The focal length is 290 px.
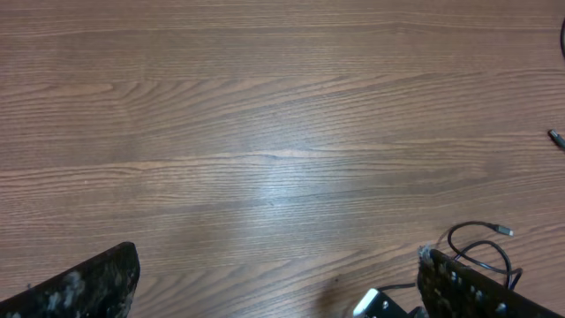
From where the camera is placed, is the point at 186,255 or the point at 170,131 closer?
the point at 186,255

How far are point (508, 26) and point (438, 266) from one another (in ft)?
2.237

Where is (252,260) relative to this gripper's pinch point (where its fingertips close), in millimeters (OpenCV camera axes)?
(-43, 110, 314)

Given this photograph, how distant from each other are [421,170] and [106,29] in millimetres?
552

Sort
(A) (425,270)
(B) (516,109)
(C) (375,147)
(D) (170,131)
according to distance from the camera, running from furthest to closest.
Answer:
(B) (516,109), (C) (375,147), (D) (170,131), (A) (425,270)

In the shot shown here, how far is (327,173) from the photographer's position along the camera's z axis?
0.449m

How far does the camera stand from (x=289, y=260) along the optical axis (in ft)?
1.365

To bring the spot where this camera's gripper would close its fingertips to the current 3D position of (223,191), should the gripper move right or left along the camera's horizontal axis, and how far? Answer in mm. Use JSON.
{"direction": "left", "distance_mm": 87}

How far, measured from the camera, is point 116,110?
423 mm

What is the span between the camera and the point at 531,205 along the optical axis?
48.8 centimetres

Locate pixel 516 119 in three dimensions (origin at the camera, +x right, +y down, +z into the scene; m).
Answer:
(0.424, -0.072, 0.517)

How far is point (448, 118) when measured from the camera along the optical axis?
0.498 meters

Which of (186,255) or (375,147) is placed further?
(375,147)

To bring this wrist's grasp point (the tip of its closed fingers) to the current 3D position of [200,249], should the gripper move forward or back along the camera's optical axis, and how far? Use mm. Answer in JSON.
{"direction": "forward", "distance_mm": 307}

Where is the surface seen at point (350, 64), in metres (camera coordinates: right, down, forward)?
(0.116, -0.162, 0.492)

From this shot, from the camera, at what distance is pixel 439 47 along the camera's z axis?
52.5 centimetres

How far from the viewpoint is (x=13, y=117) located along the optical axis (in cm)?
40.2

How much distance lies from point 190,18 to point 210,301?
43.7cm

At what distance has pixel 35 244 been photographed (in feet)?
1.233

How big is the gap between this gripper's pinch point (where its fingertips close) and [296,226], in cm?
33.8

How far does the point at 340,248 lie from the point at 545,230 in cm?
36.3

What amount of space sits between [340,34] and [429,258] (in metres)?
0.483

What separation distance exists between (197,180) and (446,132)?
420 millimetres

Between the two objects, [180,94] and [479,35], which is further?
[479,35]

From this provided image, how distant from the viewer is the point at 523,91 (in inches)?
20.94

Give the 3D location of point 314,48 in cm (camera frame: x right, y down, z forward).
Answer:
(5.3, -19.0, 48.9)

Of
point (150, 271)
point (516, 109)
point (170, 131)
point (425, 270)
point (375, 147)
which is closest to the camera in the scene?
point (425, 270)
